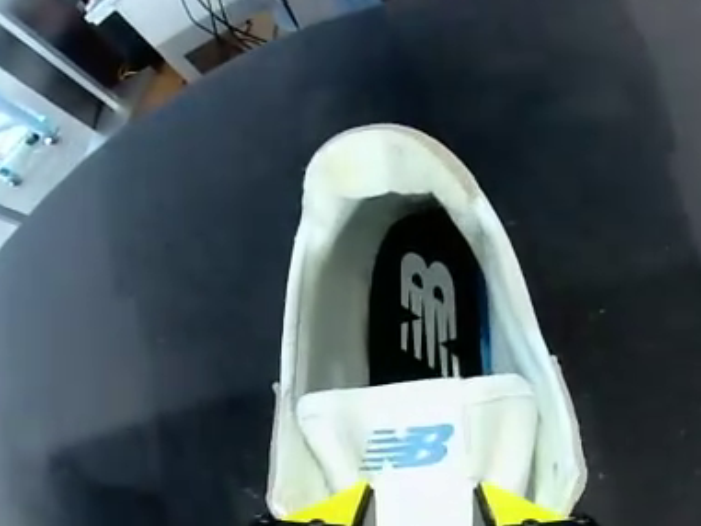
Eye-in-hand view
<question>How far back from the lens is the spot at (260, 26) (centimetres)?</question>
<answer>97.7 centimetres</answer>
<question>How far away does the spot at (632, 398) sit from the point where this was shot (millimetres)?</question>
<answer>162 millimetres</answer>
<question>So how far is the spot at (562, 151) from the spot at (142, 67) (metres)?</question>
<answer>2.155 metres</answer>
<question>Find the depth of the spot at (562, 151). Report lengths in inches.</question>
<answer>8.4 inches</answer>
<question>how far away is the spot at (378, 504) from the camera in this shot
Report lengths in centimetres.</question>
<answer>9.9 centimetres</answer>
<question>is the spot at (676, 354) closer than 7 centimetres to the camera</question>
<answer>no</answer>
